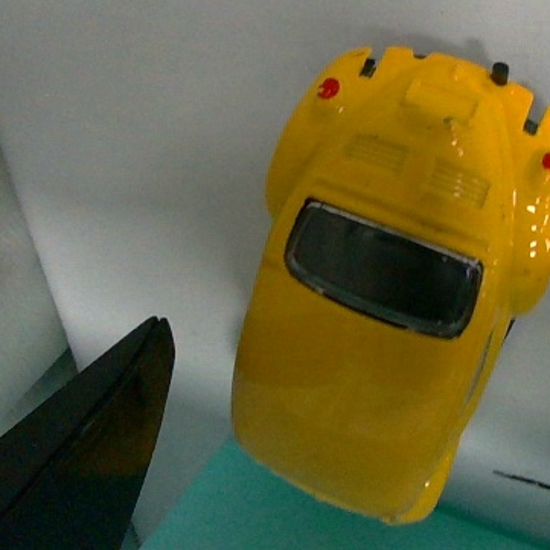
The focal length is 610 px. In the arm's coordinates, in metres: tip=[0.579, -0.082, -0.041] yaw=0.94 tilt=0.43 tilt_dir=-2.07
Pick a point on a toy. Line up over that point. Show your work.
Toy: at (401, 290)
Spot straight below the gripper: (406, 321)
Offset right in the image ≈ 0.004 m
Offset up in the image ≈ 0.022 m
Image right, in the arm's axes = (cos(yaw), sin(yaw)) = (cos(0.94), sin(0.94)) = (0.590, 0.808)
Image up, in the arm's axes = (-sin(yaw), cos(yaw)) = (-0.808, 0.590)
Move = offset right × image right + offset up × image up = 0.004 × (0.590, 0.808) + 0.022 × (-0.808, 0.590) = (-0.015, 0.016) m
New position = tip + move = (0.579, -0.082) + (-0.015, 0.016) = (0.564, -0.066) m
Length of the move = √((-0.015)² + 0.016²) = 0.022 m
Lined up to begin with (within 0.02 m)? 0.022 ≥ 0.02, so no
